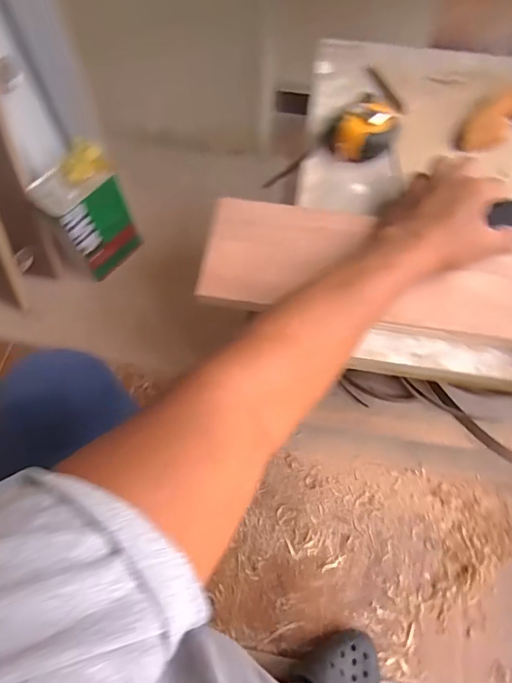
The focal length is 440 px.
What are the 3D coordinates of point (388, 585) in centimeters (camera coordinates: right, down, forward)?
(23.3, 43.0, 76.6)

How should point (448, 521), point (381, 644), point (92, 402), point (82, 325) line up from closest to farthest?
point (92, 402) → point (381, 644) → point (448, 521) → point (82, 325)

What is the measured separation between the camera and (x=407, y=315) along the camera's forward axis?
0.421 metres

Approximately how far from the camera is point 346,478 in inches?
33.23

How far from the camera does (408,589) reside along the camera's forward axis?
0.763 meters

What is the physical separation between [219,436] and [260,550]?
649 millimetres

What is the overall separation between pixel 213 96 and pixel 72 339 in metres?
0.732

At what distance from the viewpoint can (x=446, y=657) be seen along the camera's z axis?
714mm

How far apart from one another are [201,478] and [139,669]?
78 millimetres

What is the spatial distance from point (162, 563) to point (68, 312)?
0.999 m

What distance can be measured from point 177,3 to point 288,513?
1.195 m

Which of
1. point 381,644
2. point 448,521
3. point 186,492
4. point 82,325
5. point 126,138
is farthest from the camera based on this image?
point 126,138

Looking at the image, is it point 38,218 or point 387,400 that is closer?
point 387,400

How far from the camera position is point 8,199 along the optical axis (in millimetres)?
857

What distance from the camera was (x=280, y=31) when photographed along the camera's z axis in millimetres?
1074

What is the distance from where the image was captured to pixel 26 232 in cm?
92.7

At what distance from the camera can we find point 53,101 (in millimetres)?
934

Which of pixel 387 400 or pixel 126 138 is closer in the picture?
pixel 387 400

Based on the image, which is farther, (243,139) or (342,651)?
(243,139)

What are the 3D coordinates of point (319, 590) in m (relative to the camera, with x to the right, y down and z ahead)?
(0.111, 0.438, 0.765)

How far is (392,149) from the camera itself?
53.3 centimetres

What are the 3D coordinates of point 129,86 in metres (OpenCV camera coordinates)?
(-0.342, -0.691, 1.179)

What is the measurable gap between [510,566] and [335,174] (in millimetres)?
737
